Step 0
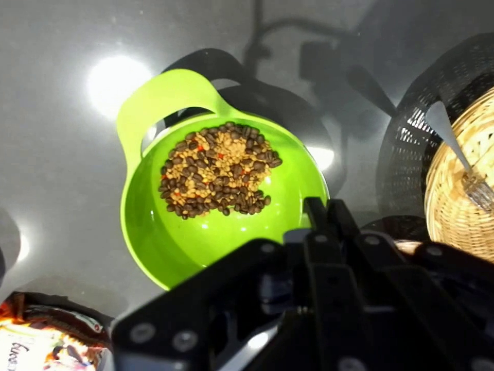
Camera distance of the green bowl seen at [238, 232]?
17.1 inches.
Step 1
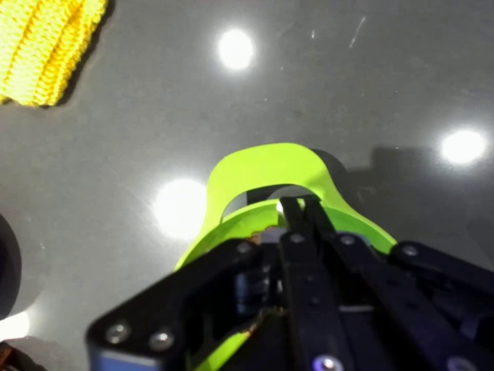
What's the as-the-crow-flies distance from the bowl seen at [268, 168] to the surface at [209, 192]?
1.8 inches.
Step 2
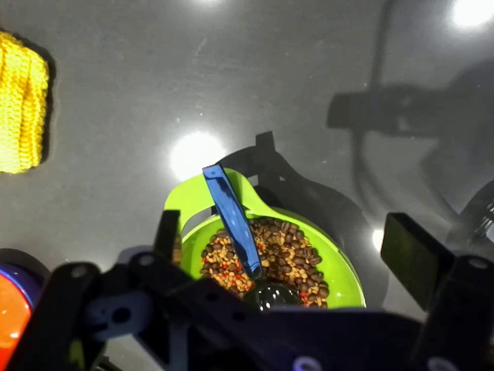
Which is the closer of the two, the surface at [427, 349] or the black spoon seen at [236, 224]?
The surface at [427, 349].
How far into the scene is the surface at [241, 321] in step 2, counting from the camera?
3.3 inches.
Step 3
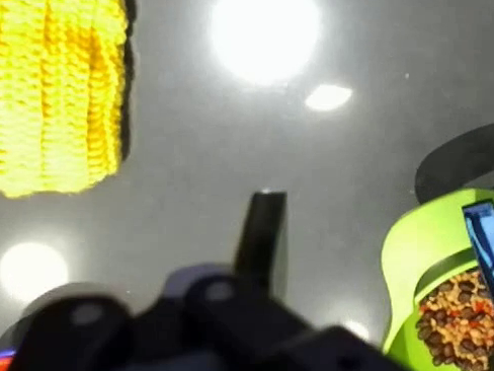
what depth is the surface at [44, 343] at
4.2 inches.
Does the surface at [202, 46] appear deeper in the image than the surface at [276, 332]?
Yes.
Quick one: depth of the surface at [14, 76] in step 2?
15.2 inches.
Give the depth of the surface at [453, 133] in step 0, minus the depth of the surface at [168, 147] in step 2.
-2.3 inches.
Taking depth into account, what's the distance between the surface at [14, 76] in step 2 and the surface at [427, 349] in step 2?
17.6 inches.
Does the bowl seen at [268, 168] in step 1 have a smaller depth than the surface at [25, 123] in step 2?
Yes.
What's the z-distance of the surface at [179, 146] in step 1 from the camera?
14.2 inches.
